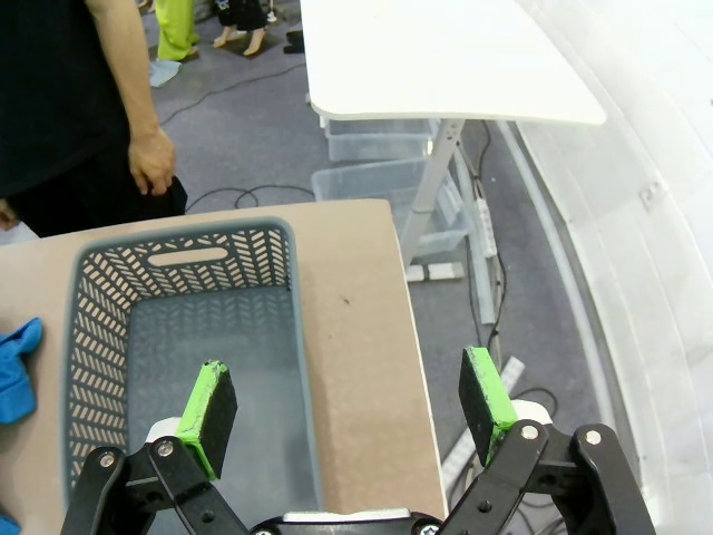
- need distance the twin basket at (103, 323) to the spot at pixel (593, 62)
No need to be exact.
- My estimate is 166 cm.
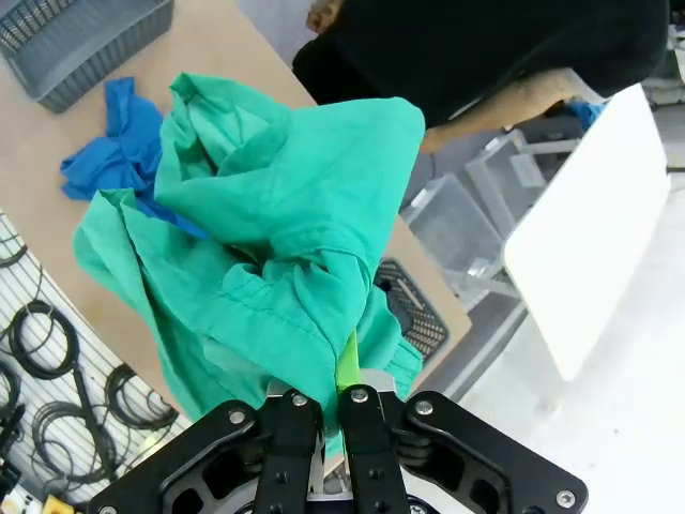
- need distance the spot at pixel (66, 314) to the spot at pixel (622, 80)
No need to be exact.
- My estimate is 115 cm.
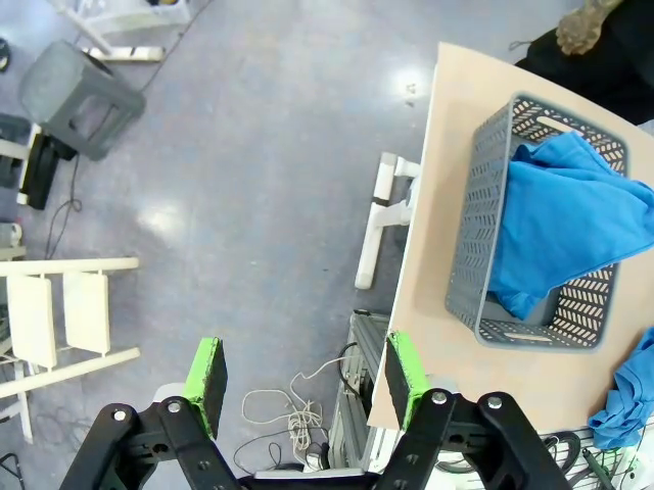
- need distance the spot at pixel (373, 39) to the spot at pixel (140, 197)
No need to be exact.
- My estimate is 112 cm.
